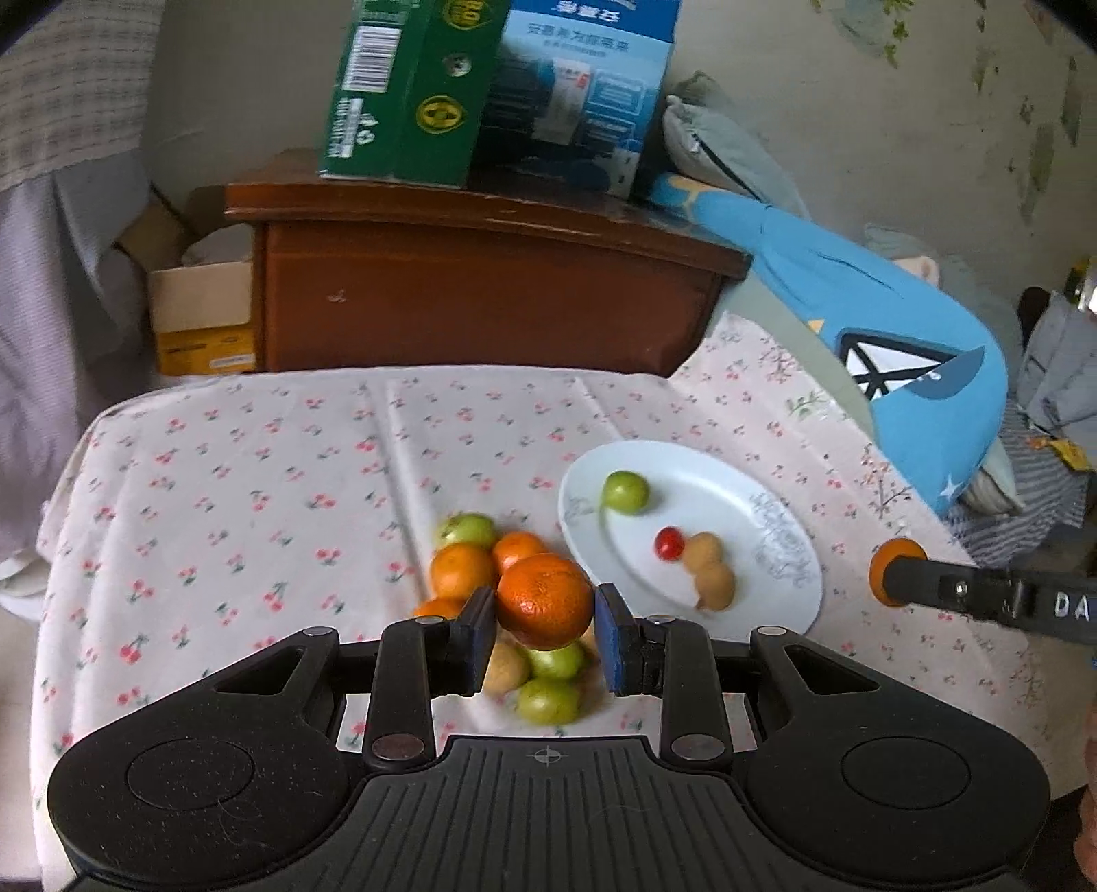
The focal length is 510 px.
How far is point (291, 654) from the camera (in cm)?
8.5
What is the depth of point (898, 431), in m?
0.342
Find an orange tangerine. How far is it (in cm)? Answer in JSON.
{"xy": [546, 602], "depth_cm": 14.2}
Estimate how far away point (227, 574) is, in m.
0.238
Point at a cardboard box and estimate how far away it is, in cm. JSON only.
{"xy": [199, 315], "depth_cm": 43.1}
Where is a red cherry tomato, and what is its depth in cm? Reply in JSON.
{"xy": [669, 543], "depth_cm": 32.3}
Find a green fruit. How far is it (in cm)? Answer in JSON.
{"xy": [625, 491], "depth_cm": 34.2}
